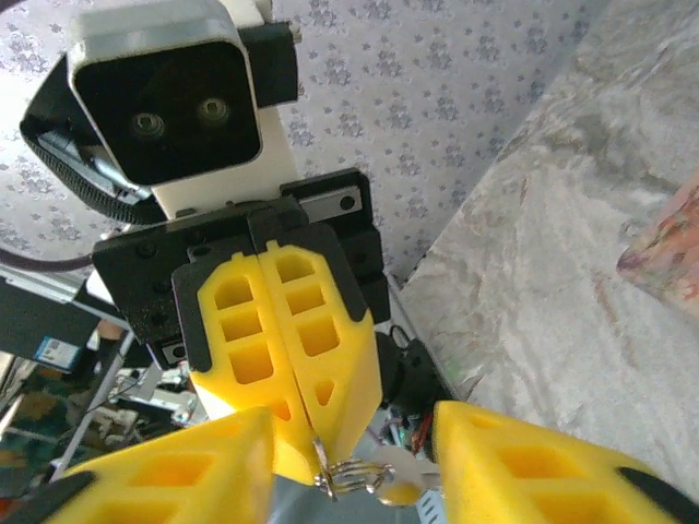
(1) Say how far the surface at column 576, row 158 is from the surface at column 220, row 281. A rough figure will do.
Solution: 57 cm.
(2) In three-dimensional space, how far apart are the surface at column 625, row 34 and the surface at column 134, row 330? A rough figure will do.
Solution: 72 cm.
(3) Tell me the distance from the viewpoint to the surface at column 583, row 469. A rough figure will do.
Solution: 6 cm.
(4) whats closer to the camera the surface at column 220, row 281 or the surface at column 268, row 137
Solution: The surface at column 220, row 281.
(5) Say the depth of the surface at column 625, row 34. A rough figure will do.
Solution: 59 cm.
